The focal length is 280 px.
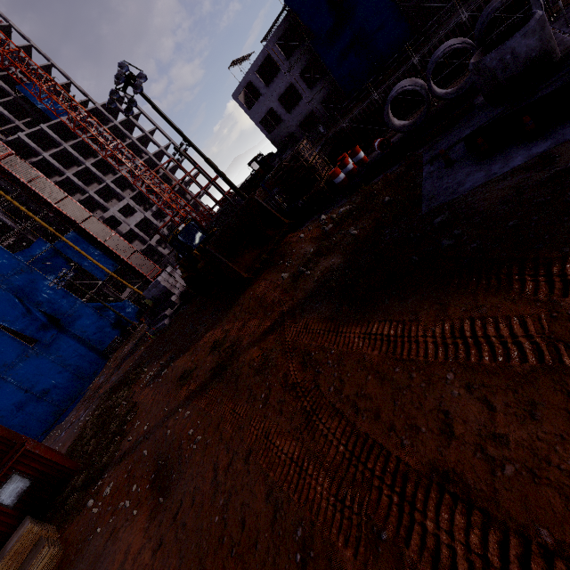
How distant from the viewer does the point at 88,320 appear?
133 ft

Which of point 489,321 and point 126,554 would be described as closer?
point 489,321

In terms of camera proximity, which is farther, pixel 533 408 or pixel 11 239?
pixel 11 239

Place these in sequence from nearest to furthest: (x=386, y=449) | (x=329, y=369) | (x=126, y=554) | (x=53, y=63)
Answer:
1. (x=386, y=449)
2. (x=329, y=369)
3. (x=126, y=554)
4. (x=53, y=63)

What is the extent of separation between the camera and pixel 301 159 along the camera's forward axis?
13.7m

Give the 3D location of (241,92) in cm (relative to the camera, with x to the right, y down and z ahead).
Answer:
(-610, -2723, 4025)

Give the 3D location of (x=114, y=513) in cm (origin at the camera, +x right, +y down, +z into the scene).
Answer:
(-486, 651, 812)

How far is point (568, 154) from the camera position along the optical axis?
4.96 m

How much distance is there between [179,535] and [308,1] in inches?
1578

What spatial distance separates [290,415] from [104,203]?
185 ft

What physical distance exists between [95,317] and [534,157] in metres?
48.7

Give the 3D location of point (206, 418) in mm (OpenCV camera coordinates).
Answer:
(-2190, 3699, 7918)

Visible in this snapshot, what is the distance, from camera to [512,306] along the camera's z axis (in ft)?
12.6

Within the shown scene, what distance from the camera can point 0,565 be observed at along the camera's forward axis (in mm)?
8359

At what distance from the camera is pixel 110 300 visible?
48688 mm

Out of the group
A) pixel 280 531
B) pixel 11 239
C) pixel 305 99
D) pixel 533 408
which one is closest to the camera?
pixel 533 408

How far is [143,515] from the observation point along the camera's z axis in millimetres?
6969

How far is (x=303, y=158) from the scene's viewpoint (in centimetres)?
1373

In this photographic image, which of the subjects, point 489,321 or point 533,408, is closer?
point 533,408

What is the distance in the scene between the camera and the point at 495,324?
3.83m

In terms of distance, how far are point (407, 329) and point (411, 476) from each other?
2.21 m

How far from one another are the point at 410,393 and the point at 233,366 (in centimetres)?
583

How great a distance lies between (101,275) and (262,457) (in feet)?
156
